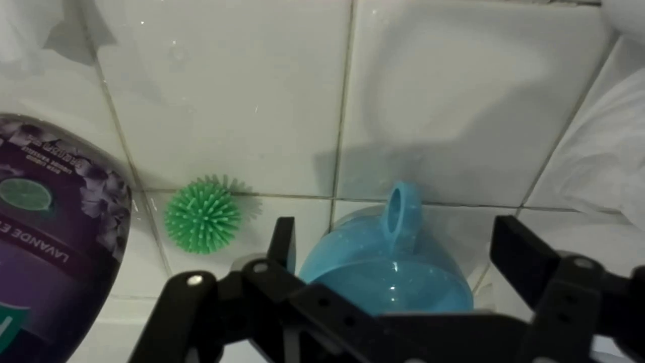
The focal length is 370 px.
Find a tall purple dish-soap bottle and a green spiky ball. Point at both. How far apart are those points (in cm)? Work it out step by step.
Tall purple dish-soap bottle: at (66, 197), depth ≈ 16.8 cm
Green spiky ball: at (202, 212), depth ≈ 18.5 cm
Offset across the image ≈ 5.7 cm
Depth offset = 18.5 - 16.8 = 1.7 cm
Total distance = √(offset across the image² + depth offset²) = √(5.7² + 1.7²) = 5.9 cm
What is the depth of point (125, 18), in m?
0.150
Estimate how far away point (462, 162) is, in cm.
19.5
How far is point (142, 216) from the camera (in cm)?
22.2
